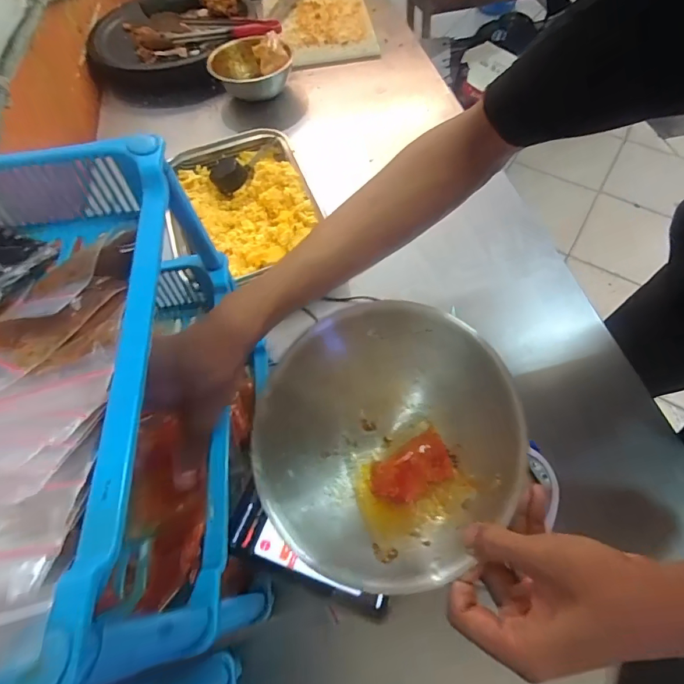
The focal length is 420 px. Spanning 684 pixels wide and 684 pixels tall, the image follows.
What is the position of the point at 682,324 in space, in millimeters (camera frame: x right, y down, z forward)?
(393, -21, 447)

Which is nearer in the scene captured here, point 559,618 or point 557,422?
point 559,618

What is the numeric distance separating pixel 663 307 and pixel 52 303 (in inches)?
23.10

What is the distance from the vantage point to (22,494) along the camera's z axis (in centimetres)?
19.4

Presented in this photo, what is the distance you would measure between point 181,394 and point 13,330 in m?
0.102

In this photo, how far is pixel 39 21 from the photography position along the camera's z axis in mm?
707

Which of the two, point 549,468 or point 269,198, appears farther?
point 269,198

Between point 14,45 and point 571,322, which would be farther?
point 14,45

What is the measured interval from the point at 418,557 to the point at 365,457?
0.297 feet

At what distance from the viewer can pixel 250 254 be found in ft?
1.989

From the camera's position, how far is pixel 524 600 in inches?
10.42

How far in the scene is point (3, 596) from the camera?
0.580 feet

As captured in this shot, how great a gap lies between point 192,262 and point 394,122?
1.828 ft

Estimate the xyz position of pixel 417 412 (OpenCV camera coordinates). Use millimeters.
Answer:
(70, 61, 387)

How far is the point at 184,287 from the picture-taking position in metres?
0.444

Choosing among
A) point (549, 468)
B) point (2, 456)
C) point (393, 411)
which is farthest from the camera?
point (549, 468)

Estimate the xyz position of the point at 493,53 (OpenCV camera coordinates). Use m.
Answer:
(0.584, -1.113, 1.426)

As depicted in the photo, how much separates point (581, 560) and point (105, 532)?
0.804 ft

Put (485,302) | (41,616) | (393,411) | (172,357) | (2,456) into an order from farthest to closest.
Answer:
(485,302) > (393,411) > (172,357) > (2,456) > (41,616)

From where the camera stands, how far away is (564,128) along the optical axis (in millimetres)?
295

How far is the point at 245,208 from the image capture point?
64.8 cm

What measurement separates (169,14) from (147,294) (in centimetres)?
92.1

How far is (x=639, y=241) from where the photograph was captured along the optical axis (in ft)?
4.337
